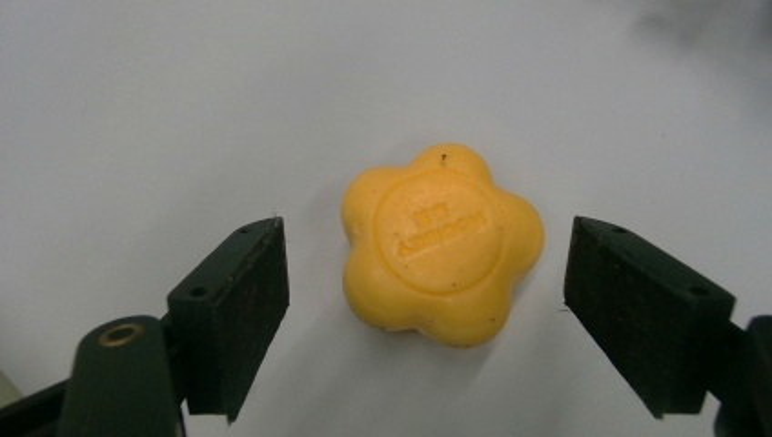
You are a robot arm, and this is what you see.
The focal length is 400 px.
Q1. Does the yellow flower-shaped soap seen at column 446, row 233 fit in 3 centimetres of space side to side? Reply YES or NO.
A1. NO

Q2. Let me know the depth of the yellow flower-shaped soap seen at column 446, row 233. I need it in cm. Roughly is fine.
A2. I'd estimate 12 centimetres.

